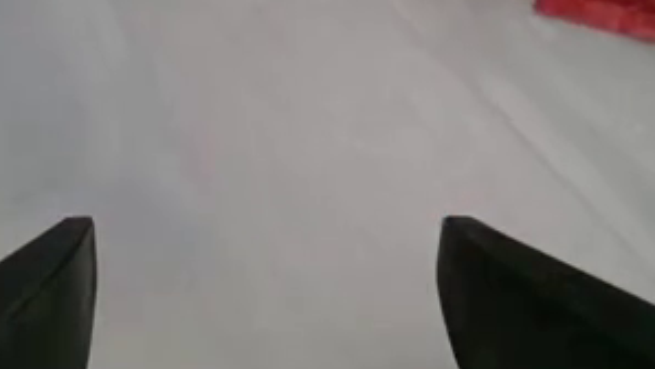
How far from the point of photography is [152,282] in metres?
0.35

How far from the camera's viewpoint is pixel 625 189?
32.5 centimetres

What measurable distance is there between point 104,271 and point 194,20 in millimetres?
143

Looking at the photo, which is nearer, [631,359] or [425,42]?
[631,359]

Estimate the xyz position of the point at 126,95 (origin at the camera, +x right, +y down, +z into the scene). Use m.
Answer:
(-0.111, -0.049, 0.380)

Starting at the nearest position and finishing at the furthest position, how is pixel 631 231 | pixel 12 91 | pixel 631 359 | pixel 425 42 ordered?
pixel 631 359, pixel 631 231, pixel 425 42, pixel 12 91

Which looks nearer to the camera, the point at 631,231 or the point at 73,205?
the point at 631,231

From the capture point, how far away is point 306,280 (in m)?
0.34

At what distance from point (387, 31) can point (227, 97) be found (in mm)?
88

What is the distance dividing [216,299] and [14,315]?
282 millimetres

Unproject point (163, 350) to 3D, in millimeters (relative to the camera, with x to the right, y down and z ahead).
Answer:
(-80, 80, 343)

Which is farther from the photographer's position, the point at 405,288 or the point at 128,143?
the point at 128,143

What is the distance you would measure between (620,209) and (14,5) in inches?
13.62

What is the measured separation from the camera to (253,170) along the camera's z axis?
0.36m

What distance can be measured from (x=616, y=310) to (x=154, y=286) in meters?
0.30

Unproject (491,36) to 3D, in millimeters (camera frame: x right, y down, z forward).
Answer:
(76, -71, 350)

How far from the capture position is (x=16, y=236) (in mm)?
372

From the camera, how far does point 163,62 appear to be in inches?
14.96

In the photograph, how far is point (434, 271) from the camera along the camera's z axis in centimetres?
33.1

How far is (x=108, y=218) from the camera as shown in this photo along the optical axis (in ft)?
1.20

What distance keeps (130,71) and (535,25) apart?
0.21m

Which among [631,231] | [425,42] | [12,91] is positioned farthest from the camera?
[12,91]

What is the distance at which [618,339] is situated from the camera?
0.247 feet
